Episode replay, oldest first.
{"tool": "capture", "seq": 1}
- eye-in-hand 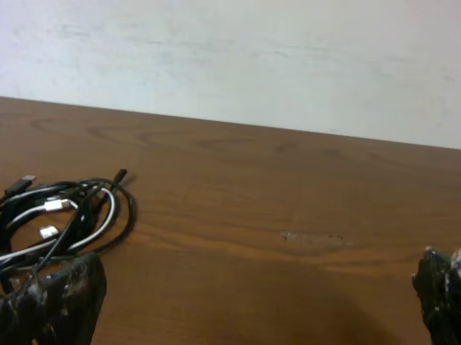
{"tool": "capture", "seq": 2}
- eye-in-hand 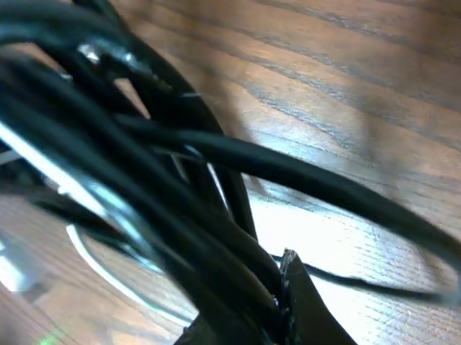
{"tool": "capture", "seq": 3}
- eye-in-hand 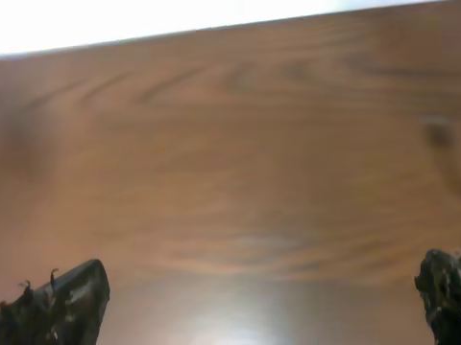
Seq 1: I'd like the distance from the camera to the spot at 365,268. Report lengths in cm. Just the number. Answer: 31.2
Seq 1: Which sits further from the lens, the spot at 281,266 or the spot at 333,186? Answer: spot at 333,186
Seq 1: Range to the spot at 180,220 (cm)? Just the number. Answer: 37.1
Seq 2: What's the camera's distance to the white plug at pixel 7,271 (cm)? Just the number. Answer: 32.7
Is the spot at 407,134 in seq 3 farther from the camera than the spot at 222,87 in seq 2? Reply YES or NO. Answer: YES.
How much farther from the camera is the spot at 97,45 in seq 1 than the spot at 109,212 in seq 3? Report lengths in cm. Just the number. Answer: 14.4
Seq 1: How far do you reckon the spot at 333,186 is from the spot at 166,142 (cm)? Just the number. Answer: 28.6
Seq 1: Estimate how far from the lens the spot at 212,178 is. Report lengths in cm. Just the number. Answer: 44.9
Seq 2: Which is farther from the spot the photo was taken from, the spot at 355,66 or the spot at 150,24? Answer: spot at 150,24
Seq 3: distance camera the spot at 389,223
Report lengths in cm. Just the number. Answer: 34.8
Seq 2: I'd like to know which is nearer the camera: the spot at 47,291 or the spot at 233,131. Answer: spot at 233,131
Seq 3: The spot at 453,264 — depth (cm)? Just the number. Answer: 7.7
